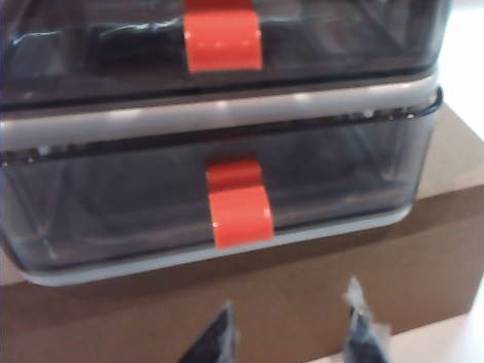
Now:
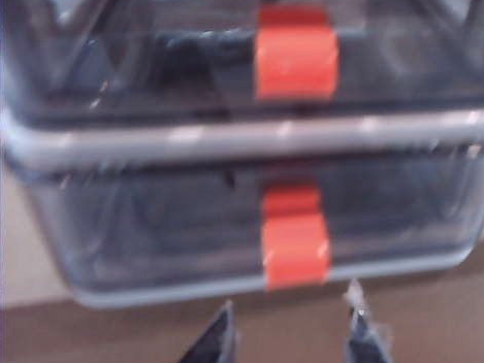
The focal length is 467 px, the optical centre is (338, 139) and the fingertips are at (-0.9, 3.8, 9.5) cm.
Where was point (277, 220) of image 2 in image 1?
[222, 191]
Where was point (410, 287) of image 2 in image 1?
[356, 247]
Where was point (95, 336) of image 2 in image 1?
[55, 315]
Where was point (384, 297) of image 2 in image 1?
[333, 258]
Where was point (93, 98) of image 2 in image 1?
[26, 90]
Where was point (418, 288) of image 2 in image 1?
[364, 248]
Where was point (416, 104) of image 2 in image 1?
[346, 78]
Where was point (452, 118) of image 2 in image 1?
[379, 89]
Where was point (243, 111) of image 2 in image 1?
[178, 91]
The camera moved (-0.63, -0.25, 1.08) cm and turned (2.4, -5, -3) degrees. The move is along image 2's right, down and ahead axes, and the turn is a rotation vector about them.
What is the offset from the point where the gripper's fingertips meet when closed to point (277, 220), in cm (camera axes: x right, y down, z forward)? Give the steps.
Same point in image 1: (222, 191)
Lens distortion: small
With the camera's turn undone = (222, 191) rotated by (-2.4, 5, 3) degrees = (261, 205)
Disparity in x = 261 - 277 = -16 px
Pixels from centre = 261 - 338 = -77 px
Depth = (focal length × move right - pixels from centre × move ahead) / disparity = (467 × (-0.63) - (-77) × 1.08) / (-16) = (-294.21 - (-83.16)) / (-16) = -211.05 / (-16) = 13.2 cm
Right of the camera = (x - centre x) × depth / focal length = (277 - 338) × 13.2 / 467 = -1.7 cm
Down from the camera = (y - centre y) × depth / focal length = (220 - 139) × 13.2 / 467 = 2.3 cm
Offset = (right, down, depth) - fingertips = (-1.7, 2.3, 13.2) - (-0.9, 3.8, 9.5) = (-0.8, -1.5, 3.7) cm
If I closed now, would that point be between the fingertips? no
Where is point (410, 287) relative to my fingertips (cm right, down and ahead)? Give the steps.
Same point in image 1: (356, 247)
Lens distortion: small
With the camera's turn undone = (356, 247) rotated by (-2.4, 5, 3) degrees = (391, 271)
Disparity in x = 391 - 410 = -19 px
Pixels from centre = 391 - 338 = 53 px
Depth = (focal length × move right - pixels from centre × move ahead) / disparity = (467 × (-0.63) - 53 × 1.08) / (-19) = (-294.21 - 57.24) / (-19) = -351.45 / (-19) = 18.5 cm
Right of the camera = (x - centre x) × depth / focal length = (410 - 338) × 18.5 / 467 = 2.9 cm
Down from the camera = (y - centre y) × depth / focal length = (287 - 139) × 18.5 / 467 = 5.9 cm
Offset = (right, down, depth) - fingertips = (2.9, 5.9, 18.5) - (-0.9, 3.8, 9.5) = (3.8, 2.1, 9.0) cm
If I closed now, would that point be between the fingertips? no
